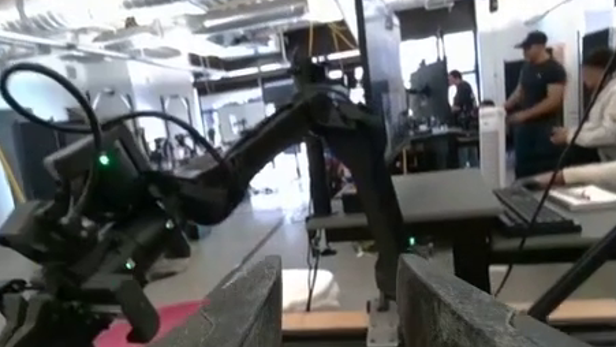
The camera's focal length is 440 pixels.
Estimate the distance between the camera and point [167, 41]. Tell me briefly.
About 17.3 ft.

In this picture, how far from the camera is point [609, 278]? Tell me briefly.
Looks like 2.9 ft.

Is point [590, 264] or point [167, 297] the nearer one? Answer in a sentence.
Point [590, 264] is in front.

Please compute the straight-line distance between point [514, 34] and point [609, 278]. Answer in a sentence.
That's roughly 16.4 ft.

I want to know how far point [134, 327] is from the camera. Tell me briefly.
1.0 ft.

What's the range from the camera to point [45, 146]? Tell me briefly.
Approximately 15.8 ft.

Find the distance between point [514, 34] and the camera. Answer in a sentence.
Point [514, 34] sits about 17.1 ft away.

